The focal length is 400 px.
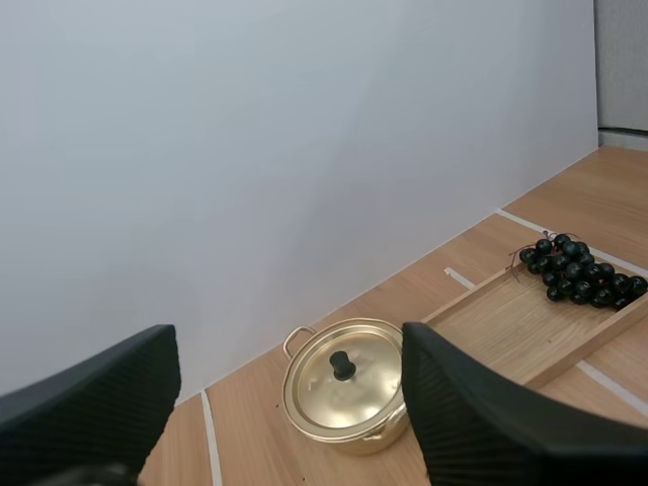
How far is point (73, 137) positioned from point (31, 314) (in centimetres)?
23.9

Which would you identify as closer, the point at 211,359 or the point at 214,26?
the point at 214,26

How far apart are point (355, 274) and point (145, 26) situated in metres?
0.456

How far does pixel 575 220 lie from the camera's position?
639 mm

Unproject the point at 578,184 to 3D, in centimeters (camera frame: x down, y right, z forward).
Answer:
(-10.4, 44.9, 70.8)

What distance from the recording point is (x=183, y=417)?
2.025 feet

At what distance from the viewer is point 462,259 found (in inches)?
26.37

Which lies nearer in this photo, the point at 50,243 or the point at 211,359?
the point at 50,243

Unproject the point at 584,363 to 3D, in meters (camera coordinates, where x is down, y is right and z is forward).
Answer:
(0.140, 0.290, 0.446)

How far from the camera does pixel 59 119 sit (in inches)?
17.01

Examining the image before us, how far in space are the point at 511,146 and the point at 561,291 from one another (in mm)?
309

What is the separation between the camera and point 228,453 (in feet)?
1.748

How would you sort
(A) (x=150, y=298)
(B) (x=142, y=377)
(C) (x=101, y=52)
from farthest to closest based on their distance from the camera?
(A) (x=150, y=298)
(C) (x=101, y=52)
(B) (x=142, y=377)

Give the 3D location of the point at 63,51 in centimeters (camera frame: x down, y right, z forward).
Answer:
(-20.1, -28.2, 41.0)

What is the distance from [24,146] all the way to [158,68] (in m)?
0.169

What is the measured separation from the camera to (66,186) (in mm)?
460

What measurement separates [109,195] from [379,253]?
41.2 centimetres

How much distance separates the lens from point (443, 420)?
82mm

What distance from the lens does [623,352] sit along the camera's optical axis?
1.439 feet

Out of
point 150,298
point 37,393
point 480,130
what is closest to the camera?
point 37,393

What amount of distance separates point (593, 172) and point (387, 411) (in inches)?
23.96

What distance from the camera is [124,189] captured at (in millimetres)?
485
